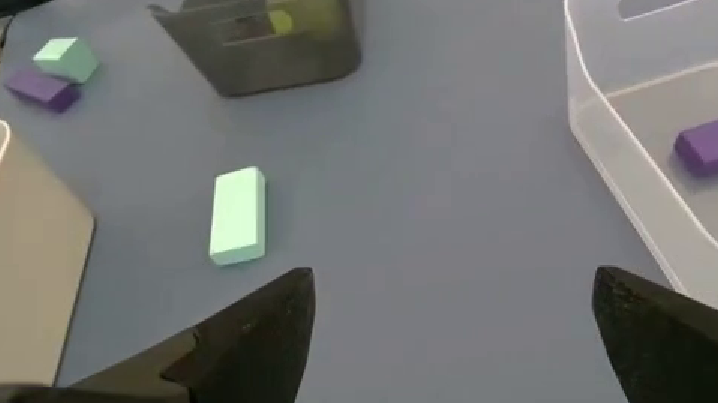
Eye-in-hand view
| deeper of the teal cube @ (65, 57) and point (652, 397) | the teal cube @ (65, 57) |
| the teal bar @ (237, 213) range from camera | 12 inches |
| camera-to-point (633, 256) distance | 9 inches |
